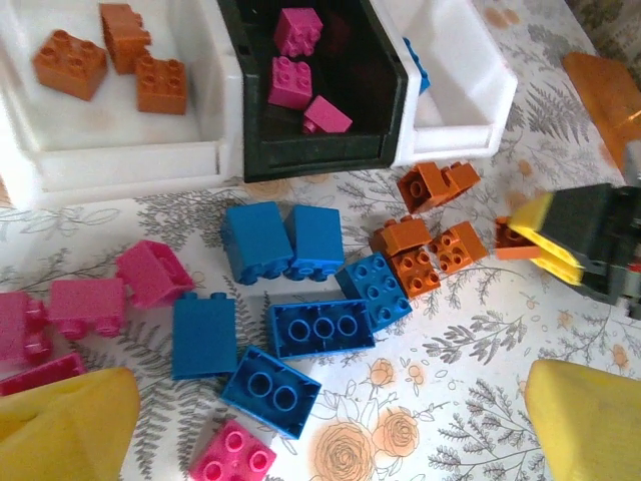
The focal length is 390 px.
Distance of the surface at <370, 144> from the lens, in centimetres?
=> Approximately 28.6 cm
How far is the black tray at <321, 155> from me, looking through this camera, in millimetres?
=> Approximately 271 mm
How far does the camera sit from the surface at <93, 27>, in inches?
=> Approximately 11.1 in
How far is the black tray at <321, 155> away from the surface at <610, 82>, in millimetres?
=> Approximately 515 mm
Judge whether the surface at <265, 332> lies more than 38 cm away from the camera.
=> Nope
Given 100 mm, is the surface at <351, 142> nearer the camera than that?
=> Nope
